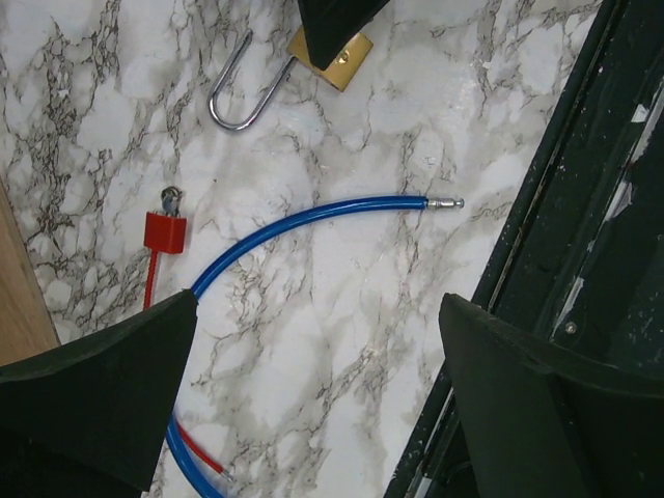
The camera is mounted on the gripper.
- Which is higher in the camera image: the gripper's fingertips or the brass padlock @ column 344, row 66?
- the brass padlock @ column 344, row 66
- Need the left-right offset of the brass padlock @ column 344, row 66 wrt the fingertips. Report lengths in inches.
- right: 0.6 in
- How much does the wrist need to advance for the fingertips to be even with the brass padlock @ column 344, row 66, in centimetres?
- 24.9 cm
